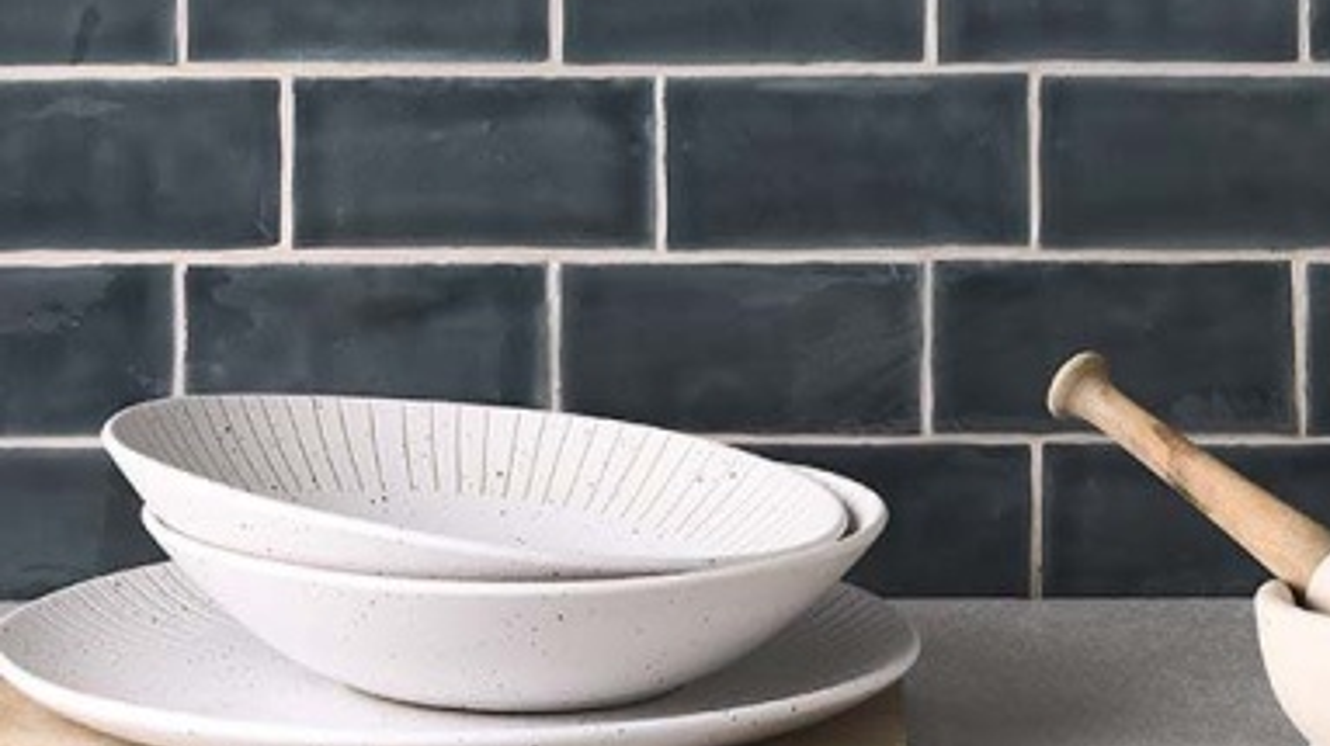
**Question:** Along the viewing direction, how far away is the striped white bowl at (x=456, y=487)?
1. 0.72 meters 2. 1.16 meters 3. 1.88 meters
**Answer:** 3.

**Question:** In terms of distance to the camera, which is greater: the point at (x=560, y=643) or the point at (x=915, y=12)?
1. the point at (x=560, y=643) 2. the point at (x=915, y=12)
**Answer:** 2.

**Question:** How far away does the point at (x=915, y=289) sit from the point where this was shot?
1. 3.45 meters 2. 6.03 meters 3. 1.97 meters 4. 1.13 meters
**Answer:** 3.

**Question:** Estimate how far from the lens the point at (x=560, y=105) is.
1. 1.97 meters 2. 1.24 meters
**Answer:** 1.

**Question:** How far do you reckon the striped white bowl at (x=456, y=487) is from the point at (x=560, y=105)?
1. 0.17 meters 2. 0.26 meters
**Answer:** 1.

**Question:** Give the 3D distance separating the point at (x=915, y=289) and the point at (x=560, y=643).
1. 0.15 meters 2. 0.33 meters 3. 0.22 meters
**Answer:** 2.

